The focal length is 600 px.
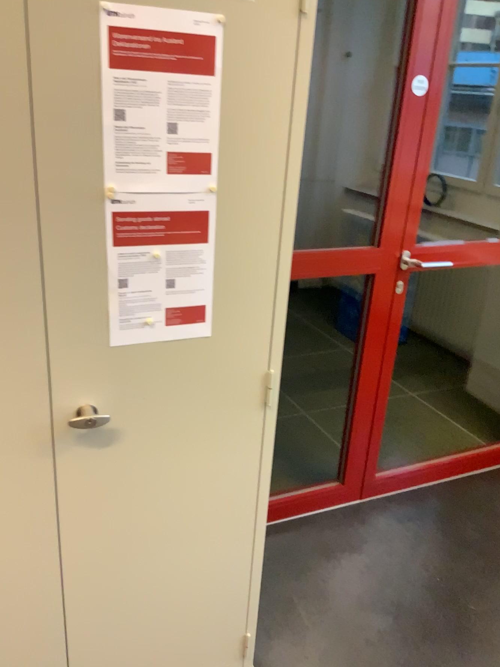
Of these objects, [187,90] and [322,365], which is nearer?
[187,90]

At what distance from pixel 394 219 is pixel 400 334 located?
245 cm

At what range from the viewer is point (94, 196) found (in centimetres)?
106

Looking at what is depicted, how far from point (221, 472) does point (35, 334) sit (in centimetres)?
55

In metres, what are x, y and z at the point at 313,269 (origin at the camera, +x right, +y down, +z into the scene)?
(0.22, -0.22, 2.05)

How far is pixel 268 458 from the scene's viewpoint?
4.75 feet

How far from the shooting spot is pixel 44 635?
1381mm

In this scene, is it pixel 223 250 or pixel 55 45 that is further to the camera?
pixel 223 250

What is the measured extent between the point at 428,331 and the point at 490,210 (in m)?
0.99

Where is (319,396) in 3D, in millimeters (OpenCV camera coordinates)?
(396, 359, 3438)

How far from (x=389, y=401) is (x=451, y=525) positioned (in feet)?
3.49

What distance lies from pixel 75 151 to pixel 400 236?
1.37 metres

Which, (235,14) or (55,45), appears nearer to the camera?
(55,45)

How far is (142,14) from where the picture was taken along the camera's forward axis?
38.4 inches

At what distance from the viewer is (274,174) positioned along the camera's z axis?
3.88 feet

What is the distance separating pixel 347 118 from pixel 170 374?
4083mm

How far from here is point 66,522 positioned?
4.23ft

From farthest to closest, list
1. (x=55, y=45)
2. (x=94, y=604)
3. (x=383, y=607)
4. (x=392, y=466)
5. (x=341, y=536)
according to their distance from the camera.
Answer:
(x=392, y=466)
(x=341, y=536)
(x=383, y=607)
(x=94, y=604)
(x=55, y=45)

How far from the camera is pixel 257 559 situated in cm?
157

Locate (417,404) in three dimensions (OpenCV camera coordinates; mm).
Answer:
(958, 408, 3440)

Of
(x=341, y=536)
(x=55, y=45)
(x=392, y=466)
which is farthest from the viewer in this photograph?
(x=392, y=466)

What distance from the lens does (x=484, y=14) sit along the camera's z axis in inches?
142

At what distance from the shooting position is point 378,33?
4589mm
